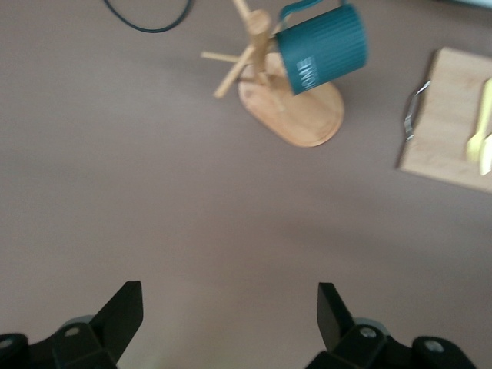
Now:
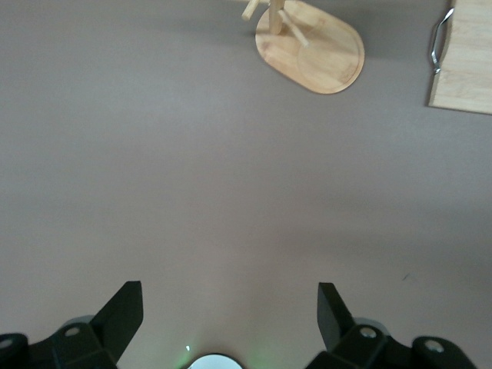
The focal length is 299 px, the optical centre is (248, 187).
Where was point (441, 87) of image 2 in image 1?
[412, 153]
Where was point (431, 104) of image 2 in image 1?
[401, 167]
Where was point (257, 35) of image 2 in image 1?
[242, 83]
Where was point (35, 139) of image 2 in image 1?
[11, 156]
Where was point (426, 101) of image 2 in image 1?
[396, 165]
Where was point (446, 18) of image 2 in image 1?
[421, 89]
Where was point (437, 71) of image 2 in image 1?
[409, 138]
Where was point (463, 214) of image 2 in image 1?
[421, 272]
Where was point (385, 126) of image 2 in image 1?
[356, 183]
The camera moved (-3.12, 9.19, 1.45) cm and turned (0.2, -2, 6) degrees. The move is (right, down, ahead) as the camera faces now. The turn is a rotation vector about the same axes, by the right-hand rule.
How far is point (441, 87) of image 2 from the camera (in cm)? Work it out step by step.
Match in image 1: (412, 153)
Lens distortion: small
Corrected for the turn = (412, 153) rotated by (-0.2, 2, -6) degrees = (421, 136)
Shift in y = 136 − 87 = 49 px
Pixels from centre = 136 − 187 = -51 px
Depth = (focal length × move down − pixels from centre × move ahead) ÷ shift = (299 × 9.19 − (-51) × 1.45) ÷ 49 = (2747.81 − (-73.95)) ÷ 49 = 2821.76 ÷ 49 = 57.6 cm
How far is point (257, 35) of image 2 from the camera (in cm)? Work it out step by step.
Match in image 1: (242, 83)
Lens distortion: small
Corrected for the turn = (242, 83) rotated by (-0.2, 2, -6) degrees = (242, 85)
Shift in y = 85 − 35 = 50 px
Pixels from centre = 85 − 187 = -102 px
Depth = (focal length × move down − pixels from centre × move ahead) ÷ shift = (299 × 9.19 − (-102) × 1.45) ÷ 50 = (2747.81 − (-147.9)) ÷ 50 = 2895.71 ÷ 50 = 57.9 cm
